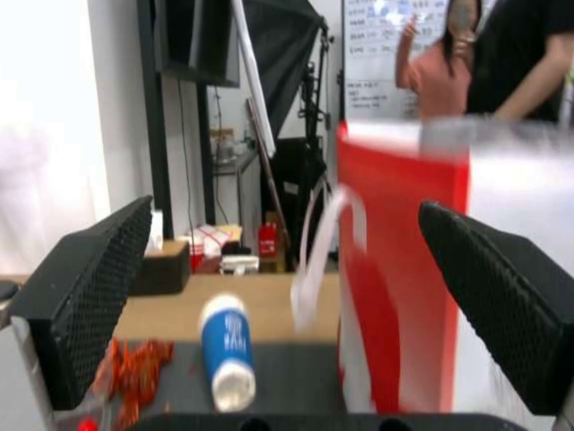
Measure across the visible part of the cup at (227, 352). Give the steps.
Physical size ≈ 7.4 cm
Endpoints: (203, 356), (250, 350)
Size in the image = √((250 - 203)² + (356 - 350)²) = 47 px
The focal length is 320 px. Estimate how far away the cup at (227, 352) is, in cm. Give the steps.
Distance = focal length · physical size / size in the image = 320 · 7.4 / 47 = 50.4 cm
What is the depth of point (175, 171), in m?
1.136
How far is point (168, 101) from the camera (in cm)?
106.9
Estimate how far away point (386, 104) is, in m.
2.369
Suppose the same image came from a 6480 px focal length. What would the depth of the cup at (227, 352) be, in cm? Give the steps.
Distance = focal length · physical size / size in the image = 6480 · 7.4 / 47 = 1020.3 cm
